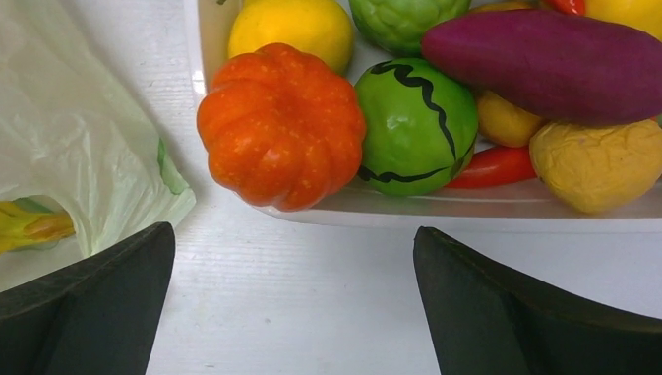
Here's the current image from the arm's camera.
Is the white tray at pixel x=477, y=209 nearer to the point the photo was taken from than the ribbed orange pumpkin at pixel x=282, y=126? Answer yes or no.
No.
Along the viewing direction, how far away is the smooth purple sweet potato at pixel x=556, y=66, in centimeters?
19.6 cm.
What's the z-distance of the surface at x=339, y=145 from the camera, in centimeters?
19.6 cm.
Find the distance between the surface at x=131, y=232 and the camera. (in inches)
10.5 in.
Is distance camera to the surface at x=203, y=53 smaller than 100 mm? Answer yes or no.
No.
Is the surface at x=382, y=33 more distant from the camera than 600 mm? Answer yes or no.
No.
